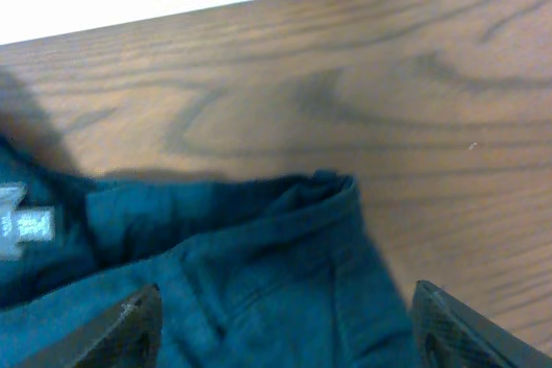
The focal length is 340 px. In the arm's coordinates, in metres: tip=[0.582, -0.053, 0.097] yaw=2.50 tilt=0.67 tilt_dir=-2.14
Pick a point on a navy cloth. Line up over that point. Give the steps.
Navy cloth: at (253, 250)
Going straight down, the gripper lands at: (294, 290)
Error right in the picture ≈ -0.021 m
Error up in the picture ≈ 0.020 m
Picture right, in the arm's axes = (cos(yaw), sin(yaw)) = (cos(2.50), sin(2.50)) = (-0.801, 0.598)
Picture up, in the arm's axes = (-sin(yaw), cos(yaw)) = (-0.598, -0.801)
Move = error right * picture right + error up * picture up = -0.021 * (-0.801, 0.598) + 0.020 * (-0.598, -0.801) = (0.005, -0.029) m
New position = tip + move = (0.582, -0.053) + (0.005, -0.029) = (0.587, -0.082) m
Length of the move = sqrt(0.005^2 + (-0.029)^2) = 0.029 m
Already lined up (within 0.02 m)? 0.029 >= 0.02, so no
